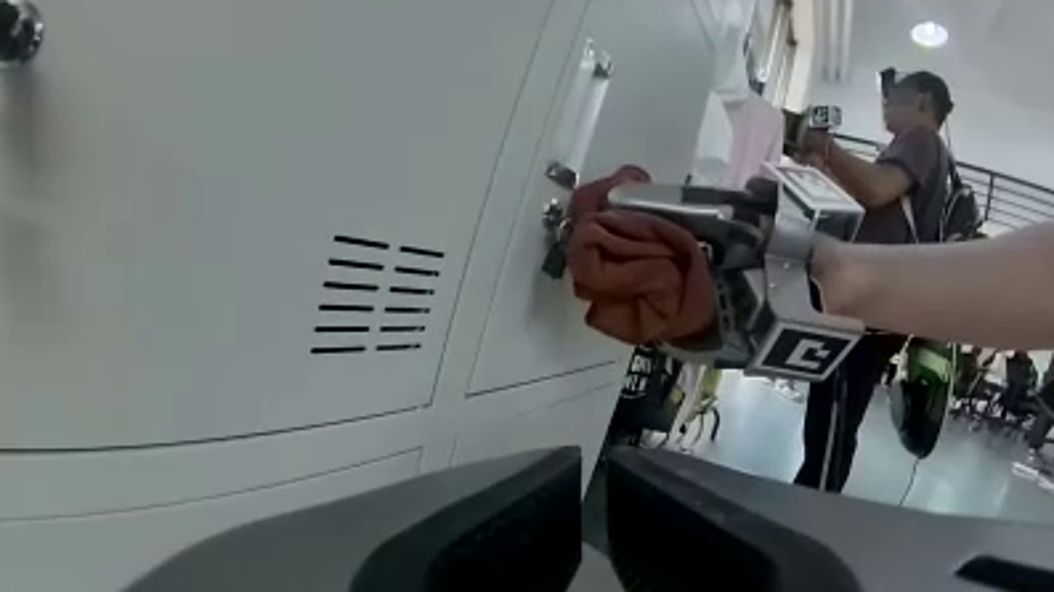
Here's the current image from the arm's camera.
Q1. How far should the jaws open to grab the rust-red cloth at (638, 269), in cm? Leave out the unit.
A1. 8.9

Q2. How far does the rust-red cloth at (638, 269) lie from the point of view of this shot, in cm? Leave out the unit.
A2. 25.0

